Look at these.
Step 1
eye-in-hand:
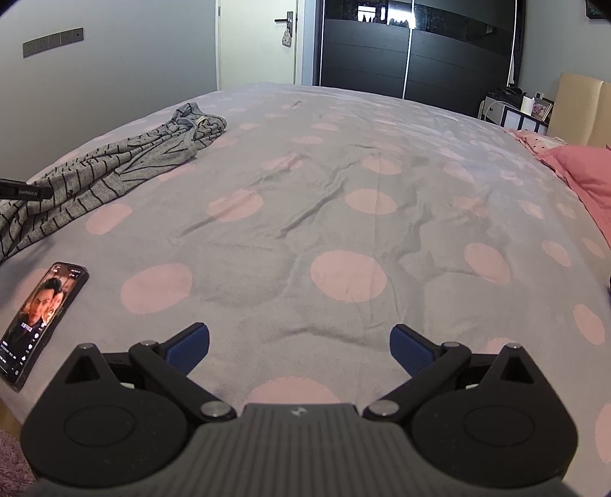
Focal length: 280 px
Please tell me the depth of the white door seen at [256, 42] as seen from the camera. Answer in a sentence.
The estimated depth of the white door seen at [256, 42] from the camera is 6.5ft.
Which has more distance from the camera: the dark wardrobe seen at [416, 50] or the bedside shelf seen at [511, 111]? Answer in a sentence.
Of the bedside shelf seen at [511, 111] and the dark wardrobe seen at [416, 50], the camera is farther from the dark wardrobe.
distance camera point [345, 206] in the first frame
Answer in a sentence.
From the look of it, point [345, 206] in the first frame is 1.2ft from the camera.
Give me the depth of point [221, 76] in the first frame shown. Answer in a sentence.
The picture puts point [221, 76] in the first frame shown at a depth of 7.4ft.
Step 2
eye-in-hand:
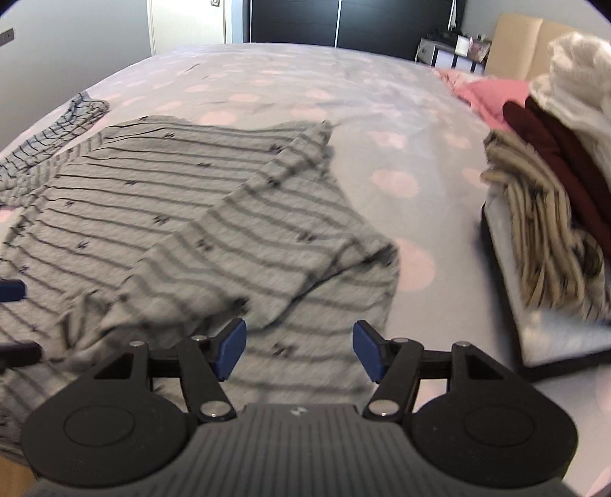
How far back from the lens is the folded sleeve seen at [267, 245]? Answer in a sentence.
The picture puts the folded sleeve seen at [267, 245] at a depth of 0.9ft.
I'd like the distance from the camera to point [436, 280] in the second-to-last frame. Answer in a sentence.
The picture puts point [436, 280] in the second-to-last frame at a depth of 0.9ft.
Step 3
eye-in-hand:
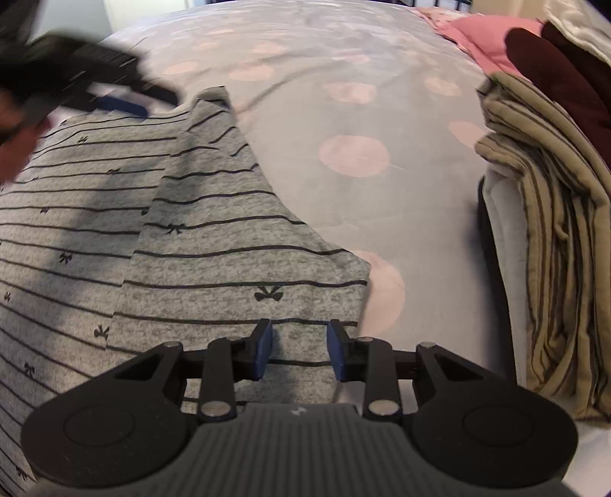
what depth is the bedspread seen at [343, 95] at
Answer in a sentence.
The picture puts the bedspread seen at [343, 95] at a depth of 1.1ft.
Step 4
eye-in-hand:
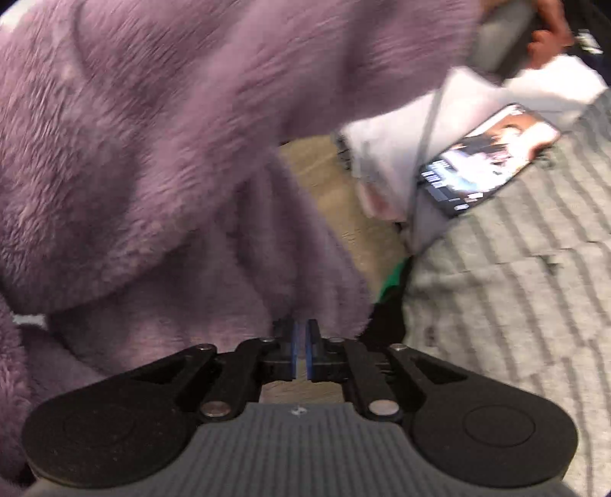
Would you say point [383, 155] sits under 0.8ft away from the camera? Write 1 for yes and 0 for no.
0
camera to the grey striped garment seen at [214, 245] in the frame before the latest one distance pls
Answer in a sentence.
The grey striped garment seen at [214, 245] in the frame before the latest one sits 0.7ft from the camera.
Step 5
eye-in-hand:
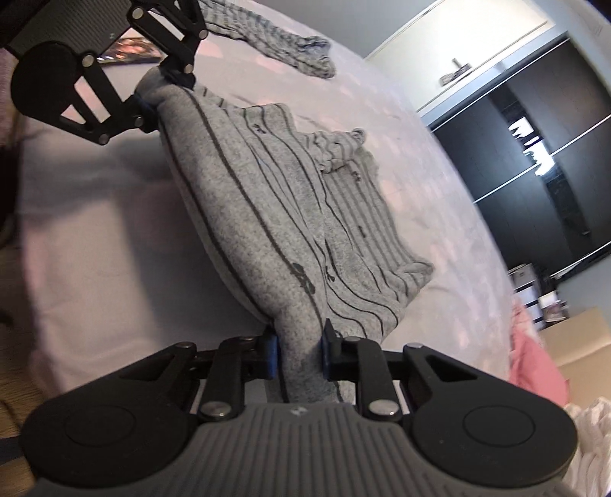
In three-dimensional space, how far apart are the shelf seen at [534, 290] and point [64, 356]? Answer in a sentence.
The Euclidean distance from the shelf seen at [534, 290] to point [64, 356] measures 6.6ft.
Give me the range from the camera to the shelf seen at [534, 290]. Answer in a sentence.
The distance between the lens and the shelf seen at [534, 290] is 4.4ft.
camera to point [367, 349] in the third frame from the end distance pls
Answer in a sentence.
The distance between the lens and point [367, 349] in the third frame from the end is 0.3ft.
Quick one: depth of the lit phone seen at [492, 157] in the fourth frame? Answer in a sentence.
The distance from the camera to the lit phone seen at [492, 157] in the fourth frame is 0.7ft.
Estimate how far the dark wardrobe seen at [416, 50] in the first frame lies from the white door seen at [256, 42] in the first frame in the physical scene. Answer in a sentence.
The estimated distance from the dark wardrobe seen at [416, 50] in the first frame to the white door seen at [256, 42] in the first frame is 4.4ft.
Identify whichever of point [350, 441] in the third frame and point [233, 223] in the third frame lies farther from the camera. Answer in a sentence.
Measured from the camera, the farther of point [350, 441] in the third frame and point [233, 223] in the third frame is point [233, 223] in the third frame.
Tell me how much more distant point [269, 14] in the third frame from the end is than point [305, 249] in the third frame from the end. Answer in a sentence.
How much farther point [269, 14] in the third frame from the end is than point [305, 249] in the third frame from the end from the camera: 1.5ft.
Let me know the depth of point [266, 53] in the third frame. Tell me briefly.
Point [266, 53] in the third frame sits 1.4ft from the camera.
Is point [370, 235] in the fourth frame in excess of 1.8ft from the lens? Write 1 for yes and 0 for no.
1
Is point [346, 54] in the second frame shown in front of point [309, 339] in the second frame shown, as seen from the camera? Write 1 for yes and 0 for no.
0
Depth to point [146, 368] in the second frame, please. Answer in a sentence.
Point [146, 368] in the second frame has a depth from the camera of 0.2ft.
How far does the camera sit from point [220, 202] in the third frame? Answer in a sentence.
From where the picture was taken, point [220, 202] in the third frame is about 0.7ft away.
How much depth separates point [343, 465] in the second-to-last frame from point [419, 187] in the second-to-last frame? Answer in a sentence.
Subtracting the depth of point [343, 465] in the second-to-last frame from that of point [419, 187] in the second-to-last frame gives 0.8ft.
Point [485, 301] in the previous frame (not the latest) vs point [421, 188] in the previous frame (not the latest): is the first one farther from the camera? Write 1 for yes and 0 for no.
0
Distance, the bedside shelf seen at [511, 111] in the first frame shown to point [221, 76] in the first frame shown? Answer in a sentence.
The estimated distance from point [221, 76] in the first frame shown to the bedside shelf seen at [511, 111] in the first frame shown is 7.9ft.
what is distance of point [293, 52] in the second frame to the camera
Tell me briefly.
The depth of point [293, 52] in the second frame is 3.3ft.
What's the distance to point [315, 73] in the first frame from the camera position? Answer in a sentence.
Seen from the camera, point [315, 73] in the first frame lies at a depth of 6.8ft.
